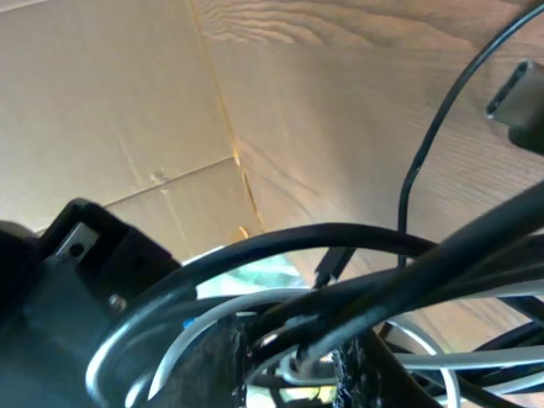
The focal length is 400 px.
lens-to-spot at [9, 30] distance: 68 cm
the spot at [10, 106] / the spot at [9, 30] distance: 13 cm
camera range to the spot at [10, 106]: 72 cm
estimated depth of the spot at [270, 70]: 48 cm
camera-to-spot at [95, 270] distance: 17 cm
